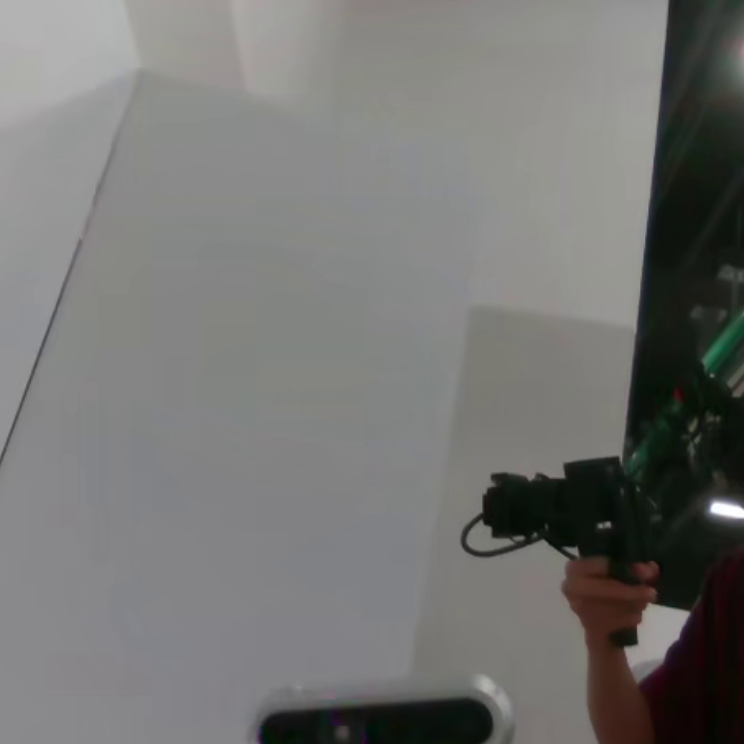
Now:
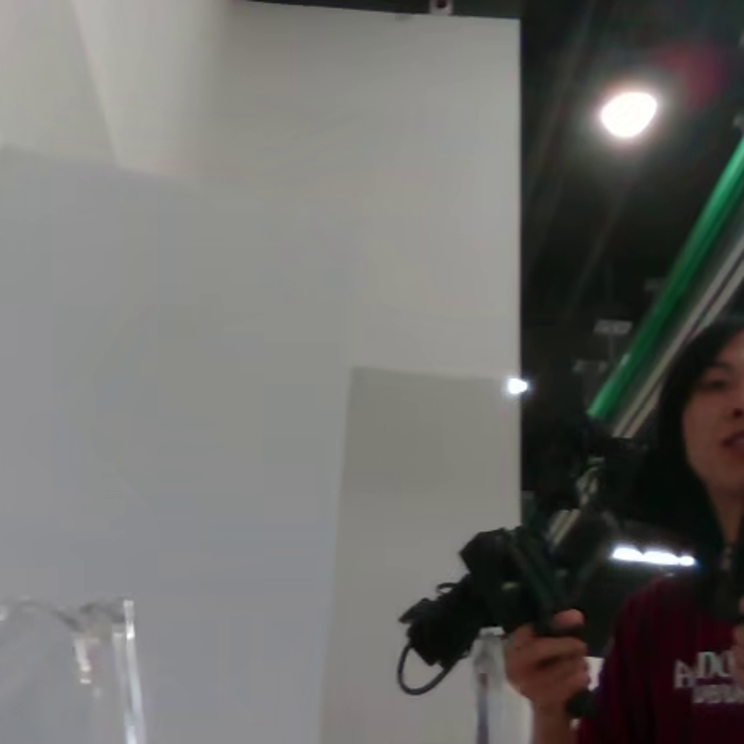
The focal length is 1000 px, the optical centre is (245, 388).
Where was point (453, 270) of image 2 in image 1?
[577, 210]
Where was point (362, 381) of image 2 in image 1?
[472, 319]
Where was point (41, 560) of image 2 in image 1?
[160, 475]
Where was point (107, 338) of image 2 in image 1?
[233, 266]
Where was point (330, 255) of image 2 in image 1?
[459, 195]
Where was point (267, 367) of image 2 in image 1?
[387, 305]
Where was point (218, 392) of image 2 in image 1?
[337, 327]
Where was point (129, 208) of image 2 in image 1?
[261, 137]
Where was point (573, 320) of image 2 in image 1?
[696, 266]
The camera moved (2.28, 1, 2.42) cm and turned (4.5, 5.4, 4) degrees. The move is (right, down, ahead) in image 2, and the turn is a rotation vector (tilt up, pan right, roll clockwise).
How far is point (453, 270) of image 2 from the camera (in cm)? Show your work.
Same point in image 1: (577, 210)
Lens distortion: small
Corrected for the turn = (577, 210) rotated by (-4.5, -5.4, -4) degrees = (462, 275)
Parallax in x = 462 - 453 = 9 px, too small to triangulate
Depth ~ 226.9 cm
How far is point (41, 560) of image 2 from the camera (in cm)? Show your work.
Same point in image 1: (160, 475)
Lens distortion: small
Corrected for the turn = (160, 475) rotated by (-4.5, -5.4, -4) degrees = (72, 566)
Parallax in x = 72 - 41 = 31 px
Pixels from centre = 72 - 245 = -173 px
Depth = (focal length * move right - pixels from centre * move ahead) / parallax = (1000 * 2.28 - (-173) * 2.42) / 31 = (2280 - (-418.66)) / 31 = 2698.66 / 31 = 87.1 cm
